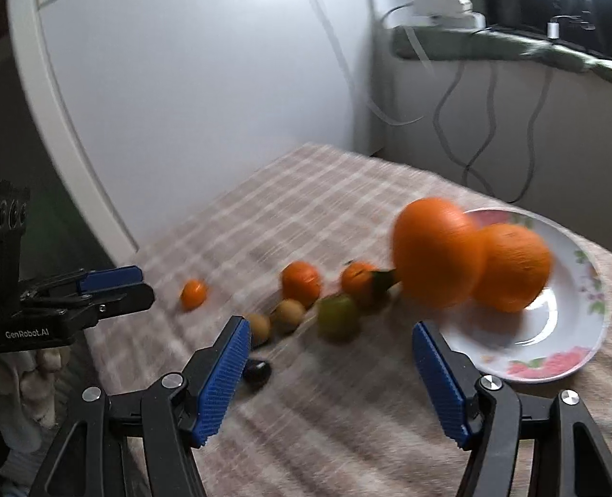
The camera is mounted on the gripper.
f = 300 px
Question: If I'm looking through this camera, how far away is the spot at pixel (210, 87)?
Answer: It's about 38.4 cm away.

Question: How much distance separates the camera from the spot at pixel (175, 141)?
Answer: Around 38.5 cm.

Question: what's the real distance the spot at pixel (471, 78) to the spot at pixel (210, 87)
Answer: Looks like 47.0 cm.

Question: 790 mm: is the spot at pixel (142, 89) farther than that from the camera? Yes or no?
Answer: no

